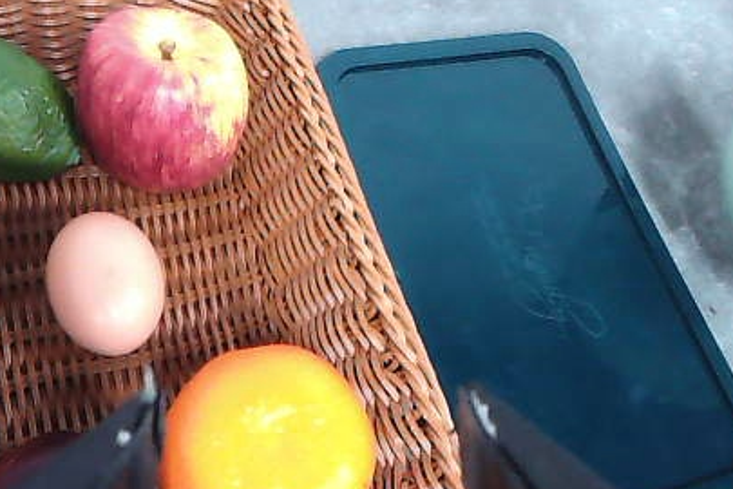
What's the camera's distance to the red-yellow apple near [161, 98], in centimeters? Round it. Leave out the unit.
32
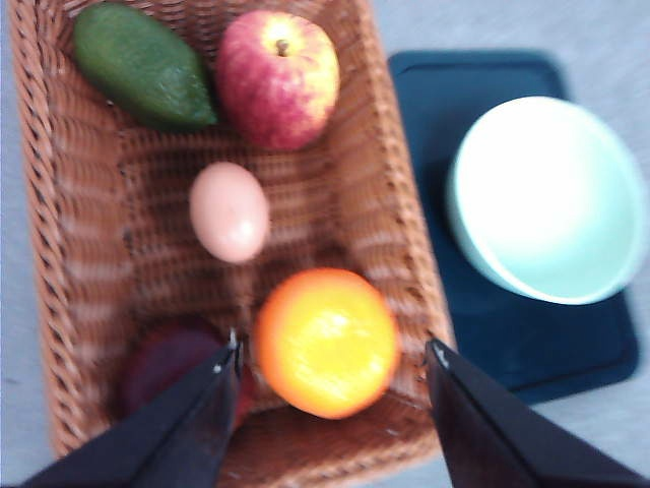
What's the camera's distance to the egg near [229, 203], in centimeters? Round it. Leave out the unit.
25
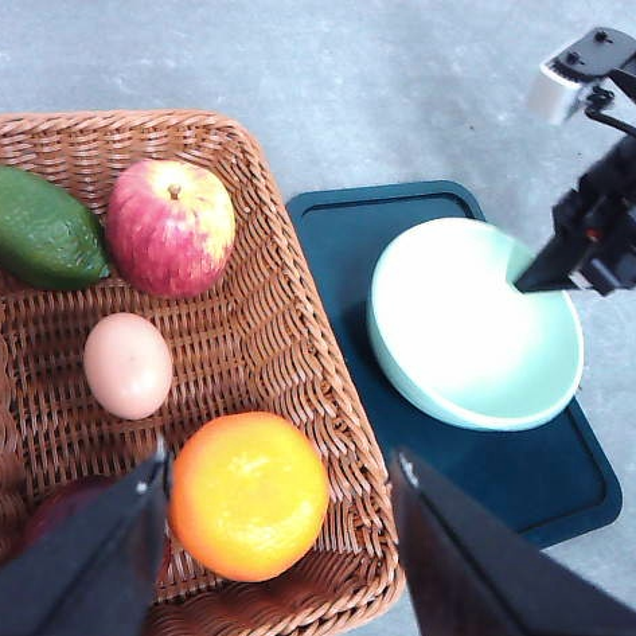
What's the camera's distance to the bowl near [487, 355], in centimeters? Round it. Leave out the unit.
41
